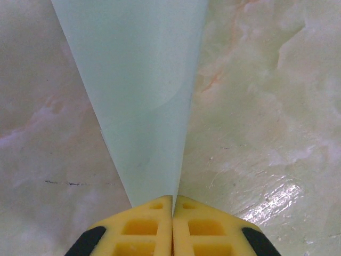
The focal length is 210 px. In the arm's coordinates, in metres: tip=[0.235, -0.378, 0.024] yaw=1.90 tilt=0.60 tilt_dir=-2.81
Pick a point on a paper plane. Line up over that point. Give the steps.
Paper plane: pixel (141, 96)
Spot straight below the gripper: (173, 189)
Error right in the image ≈ -0.017 m
Error up in the image ≈ 0.046 m
Image right, in the arm's axes = (cos(yaw), sin(yaw)) = (cos(1.90), sin(1.90)) = (-0.323, 0.946)
Image up, in the arm's axes = (-sin(yaw), cos(yaw)) = (-0.946, -0.323)
Move = error right * image right + error up * image up = -0.017 * (-0.323, 0.946) + 0.046 * (-0.946, -0.323) = (-0.038, -0.031) m
Goal = tip + move = (0.235, -0.378) + (-0.038, -0.031) = (0.197, -0.409) m
Length of the move = sqrt((-0.038)^2 + (-0.031)^2) = 0.049 m
Lined up before the move (within 0.02 m)? 0.049 >= 0.02, so no
